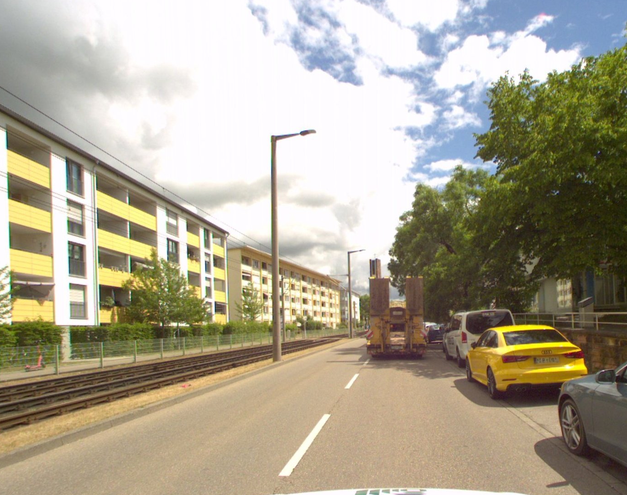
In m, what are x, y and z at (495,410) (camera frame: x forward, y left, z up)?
(6.80, -3.08, -2.69)

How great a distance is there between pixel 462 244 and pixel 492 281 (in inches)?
98.9

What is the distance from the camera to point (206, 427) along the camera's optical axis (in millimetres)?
6640

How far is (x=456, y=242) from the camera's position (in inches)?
990

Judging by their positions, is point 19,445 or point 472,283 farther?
point 472,283

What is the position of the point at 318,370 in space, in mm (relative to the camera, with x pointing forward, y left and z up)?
(14468, -223, -4033)

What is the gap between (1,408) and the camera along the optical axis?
33.3 feet

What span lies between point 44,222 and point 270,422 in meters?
28.5

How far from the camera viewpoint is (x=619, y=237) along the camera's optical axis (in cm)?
1422

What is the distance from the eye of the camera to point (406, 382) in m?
10.7

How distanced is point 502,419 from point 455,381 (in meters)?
4.40

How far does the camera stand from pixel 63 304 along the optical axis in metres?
30.8

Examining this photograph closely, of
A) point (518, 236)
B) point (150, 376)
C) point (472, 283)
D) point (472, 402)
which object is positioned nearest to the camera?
point (472, 402)

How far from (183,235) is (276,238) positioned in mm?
30371

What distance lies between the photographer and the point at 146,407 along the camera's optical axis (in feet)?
26.4

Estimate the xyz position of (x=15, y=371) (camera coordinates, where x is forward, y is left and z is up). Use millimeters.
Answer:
(19756, 11978, -5166)

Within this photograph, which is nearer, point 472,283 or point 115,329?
point 472,283

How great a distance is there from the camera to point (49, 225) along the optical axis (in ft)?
101

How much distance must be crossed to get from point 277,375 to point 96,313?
80.7 ft

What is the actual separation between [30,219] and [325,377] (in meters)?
24.2

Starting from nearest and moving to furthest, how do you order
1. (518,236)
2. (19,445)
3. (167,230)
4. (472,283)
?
(19,445)
(518,236)
(472,283)
(167,230)

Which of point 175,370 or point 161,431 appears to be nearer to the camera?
point 161,431

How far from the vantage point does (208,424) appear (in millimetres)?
6918
